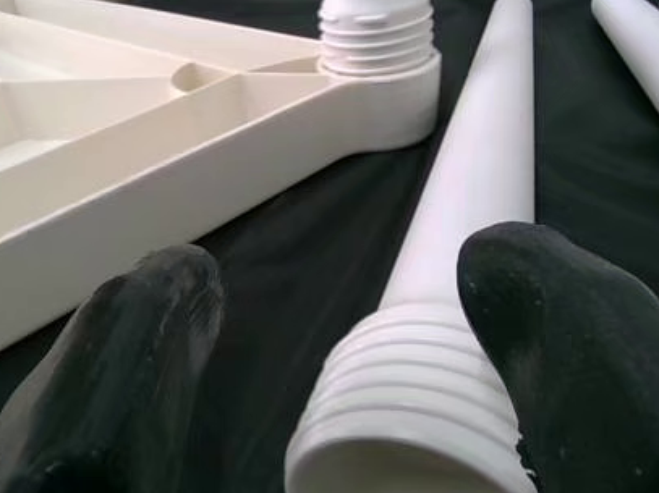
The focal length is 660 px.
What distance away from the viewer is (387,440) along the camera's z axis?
3.80 inches

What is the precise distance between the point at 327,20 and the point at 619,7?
19.3cm

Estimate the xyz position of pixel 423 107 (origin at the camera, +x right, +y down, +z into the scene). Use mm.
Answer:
(38, -57, 267)

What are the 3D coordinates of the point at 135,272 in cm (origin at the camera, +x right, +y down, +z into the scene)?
(-2.5, 0.3, 8.2)

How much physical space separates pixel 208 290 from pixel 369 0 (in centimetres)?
19.3

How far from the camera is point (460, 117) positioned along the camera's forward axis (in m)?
0.23

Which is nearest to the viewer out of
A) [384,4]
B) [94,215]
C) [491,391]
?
[491,391]

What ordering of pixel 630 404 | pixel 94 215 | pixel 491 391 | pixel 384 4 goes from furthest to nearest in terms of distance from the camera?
pixel 384 4
pixel 94 215
pixel 491 391
pixel 630 404

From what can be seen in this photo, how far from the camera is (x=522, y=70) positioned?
0.28 metres

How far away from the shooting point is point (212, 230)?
219 millimetres

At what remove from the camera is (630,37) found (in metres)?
0.32

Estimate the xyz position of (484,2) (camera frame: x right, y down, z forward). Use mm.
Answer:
(114, -180, 476)

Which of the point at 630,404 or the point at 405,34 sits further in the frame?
the point at 405,34

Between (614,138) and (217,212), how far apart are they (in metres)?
0.16

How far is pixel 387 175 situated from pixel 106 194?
0.377ft

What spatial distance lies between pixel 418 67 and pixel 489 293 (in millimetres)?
189

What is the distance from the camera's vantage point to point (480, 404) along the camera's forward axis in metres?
0.10

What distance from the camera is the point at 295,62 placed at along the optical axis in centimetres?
28.3

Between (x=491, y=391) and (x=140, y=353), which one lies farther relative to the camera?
(x=491, y=391)

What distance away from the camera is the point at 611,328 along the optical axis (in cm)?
6.8

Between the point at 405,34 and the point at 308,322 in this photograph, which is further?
the point at 405,34

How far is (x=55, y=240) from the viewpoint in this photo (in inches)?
6.58

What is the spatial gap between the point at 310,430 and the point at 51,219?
9.8 cm
